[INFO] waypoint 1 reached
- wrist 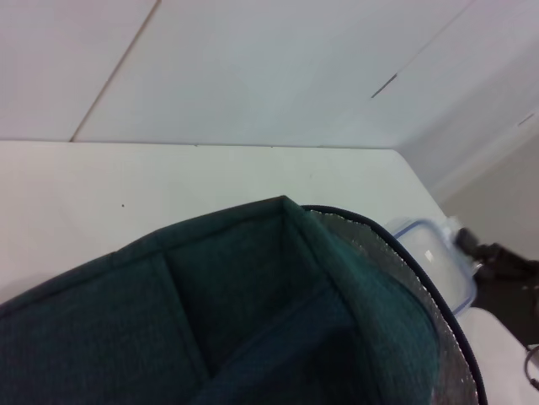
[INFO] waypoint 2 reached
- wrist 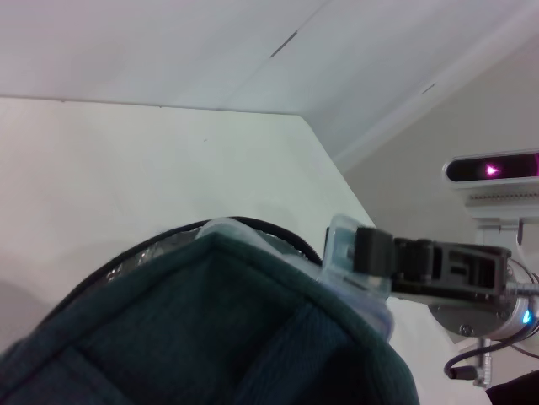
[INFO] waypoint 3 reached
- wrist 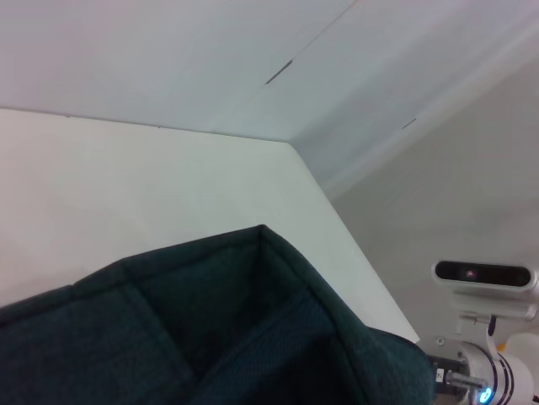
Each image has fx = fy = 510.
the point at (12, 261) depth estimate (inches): 13.5
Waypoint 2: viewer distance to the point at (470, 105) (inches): 54.5
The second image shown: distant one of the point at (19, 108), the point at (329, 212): point at (329, 212)
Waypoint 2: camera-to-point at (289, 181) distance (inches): 28.1
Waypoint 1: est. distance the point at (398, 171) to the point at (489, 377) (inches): 13.8
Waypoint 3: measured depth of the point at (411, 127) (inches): 49.9
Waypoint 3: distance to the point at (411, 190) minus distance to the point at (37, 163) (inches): 42.4
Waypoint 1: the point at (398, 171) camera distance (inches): 34.1
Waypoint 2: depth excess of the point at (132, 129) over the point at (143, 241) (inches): 3.1
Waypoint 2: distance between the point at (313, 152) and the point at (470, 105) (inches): 29.3
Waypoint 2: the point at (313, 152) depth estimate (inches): 32.9
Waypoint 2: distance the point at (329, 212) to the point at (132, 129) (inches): 13.4
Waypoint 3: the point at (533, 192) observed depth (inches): 54.0
